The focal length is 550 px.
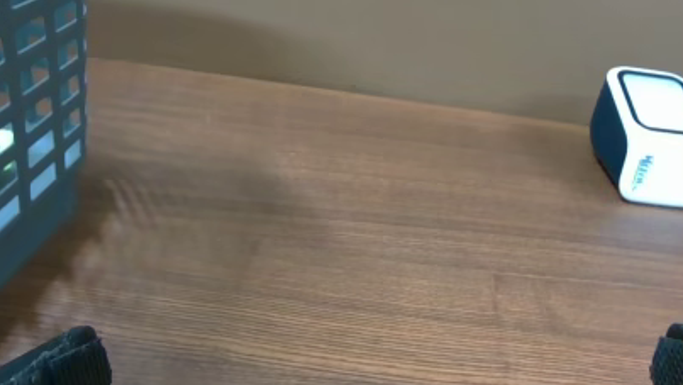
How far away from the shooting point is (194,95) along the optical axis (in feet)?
1.89

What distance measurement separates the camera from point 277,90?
0.60 meters

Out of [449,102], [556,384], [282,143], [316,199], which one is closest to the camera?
[556,384]

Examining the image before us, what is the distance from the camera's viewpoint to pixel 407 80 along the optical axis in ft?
2.02

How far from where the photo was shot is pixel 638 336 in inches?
13.51

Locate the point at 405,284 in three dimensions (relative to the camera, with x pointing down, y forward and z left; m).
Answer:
(0.060, 0.366, -0.043)

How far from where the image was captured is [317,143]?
51.3 cm

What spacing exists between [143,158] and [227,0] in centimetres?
22.2

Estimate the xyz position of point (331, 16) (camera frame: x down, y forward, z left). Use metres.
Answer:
(-0.191, 0.586, 0.010)

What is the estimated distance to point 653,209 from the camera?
1.551 ft

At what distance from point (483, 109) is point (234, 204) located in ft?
1.09

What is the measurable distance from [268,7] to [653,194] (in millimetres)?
426

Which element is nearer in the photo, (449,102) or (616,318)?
(616,318)

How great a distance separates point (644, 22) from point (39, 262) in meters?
0.58

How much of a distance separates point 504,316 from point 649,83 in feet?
1.00

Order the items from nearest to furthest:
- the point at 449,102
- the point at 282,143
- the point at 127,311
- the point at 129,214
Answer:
the point at 127,311 < the point at 129,214 < the point at 282,143 < the point at 449,102

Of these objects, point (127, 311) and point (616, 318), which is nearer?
point (127, 311)

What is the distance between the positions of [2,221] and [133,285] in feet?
0.26

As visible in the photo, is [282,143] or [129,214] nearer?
[129,214]

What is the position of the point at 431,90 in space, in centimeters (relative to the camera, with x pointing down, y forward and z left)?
(-11.7, 62.0, -10.3)

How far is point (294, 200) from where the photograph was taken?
1.422 ft

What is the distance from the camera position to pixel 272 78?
25.06 inches

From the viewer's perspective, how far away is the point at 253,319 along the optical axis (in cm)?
33.0
